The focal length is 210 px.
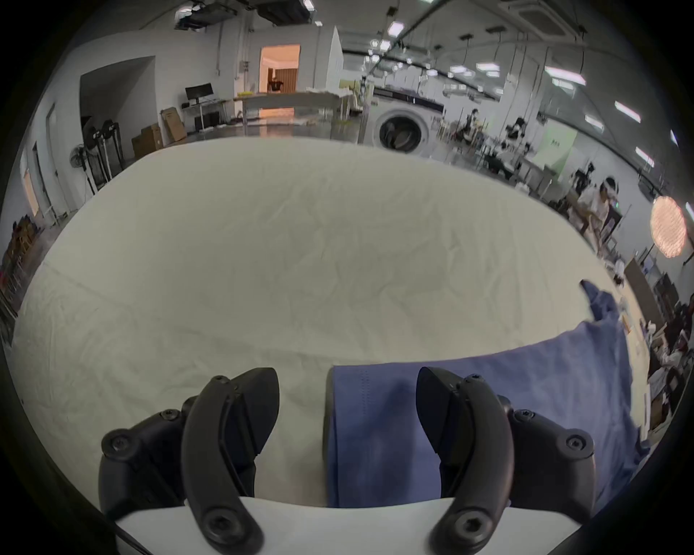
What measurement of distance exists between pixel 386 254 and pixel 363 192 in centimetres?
14.1

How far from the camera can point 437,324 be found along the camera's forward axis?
171mm

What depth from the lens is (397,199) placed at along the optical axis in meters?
0.302

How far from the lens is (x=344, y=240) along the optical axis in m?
0.220

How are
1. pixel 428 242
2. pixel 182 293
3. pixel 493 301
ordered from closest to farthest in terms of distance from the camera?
pixel 182 293 < pixel 493 301 < pixel 428 242

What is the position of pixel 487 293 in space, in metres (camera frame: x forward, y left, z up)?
(0.199, -0.159, -0.018)

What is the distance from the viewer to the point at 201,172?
317 millimetres

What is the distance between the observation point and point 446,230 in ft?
0.865

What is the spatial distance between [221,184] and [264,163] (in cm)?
11.0

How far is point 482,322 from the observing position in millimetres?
176

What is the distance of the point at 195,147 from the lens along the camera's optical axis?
442mm

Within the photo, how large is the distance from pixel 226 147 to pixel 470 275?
0.643 meters

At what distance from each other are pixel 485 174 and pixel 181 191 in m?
4.474

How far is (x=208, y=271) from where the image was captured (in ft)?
0.575

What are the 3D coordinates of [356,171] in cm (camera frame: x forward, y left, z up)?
(36.1, -1.7, 20.7)

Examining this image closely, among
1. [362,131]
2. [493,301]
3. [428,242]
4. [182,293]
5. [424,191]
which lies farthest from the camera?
[362,131]

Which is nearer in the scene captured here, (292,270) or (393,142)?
(292,270)

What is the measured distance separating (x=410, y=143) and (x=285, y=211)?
1716 mm

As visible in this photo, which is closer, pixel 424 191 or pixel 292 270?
pixel 292 270

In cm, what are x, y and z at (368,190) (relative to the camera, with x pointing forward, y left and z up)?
(30.9, -3.4, 14.1)

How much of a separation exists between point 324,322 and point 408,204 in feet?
0.755

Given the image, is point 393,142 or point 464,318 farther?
point 393,142

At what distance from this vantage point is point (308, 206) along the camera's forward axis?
0.255 m
